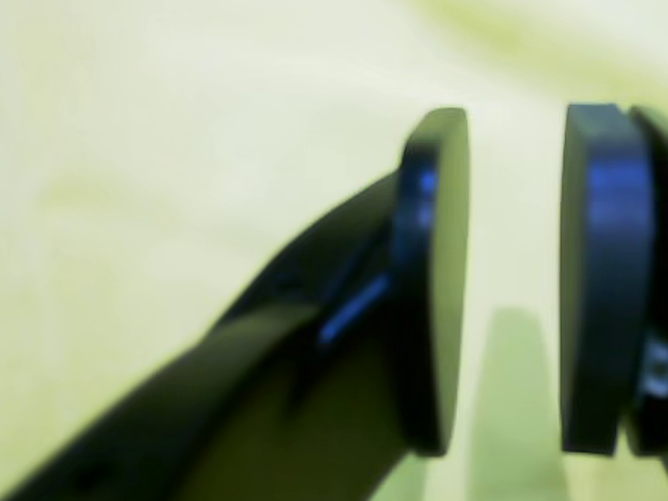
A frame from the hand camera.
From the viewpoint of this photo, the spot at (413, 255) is 8.9 centimeters away.
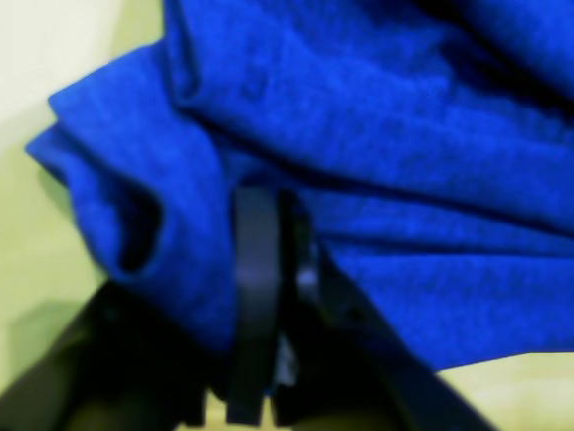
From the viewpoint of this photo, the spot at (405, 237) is 14.5 centimeters away.
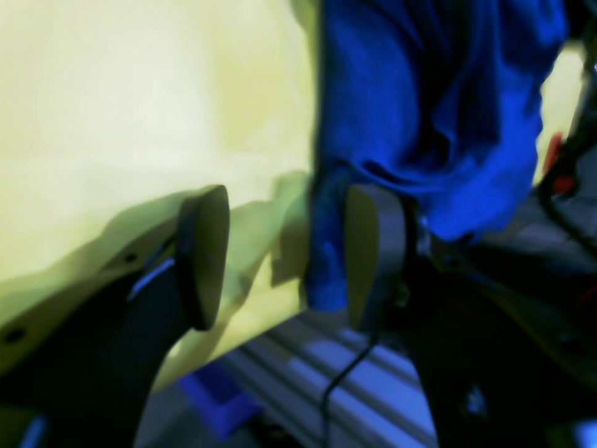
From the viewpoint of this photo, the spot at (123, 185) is 9.8 centimeters away.
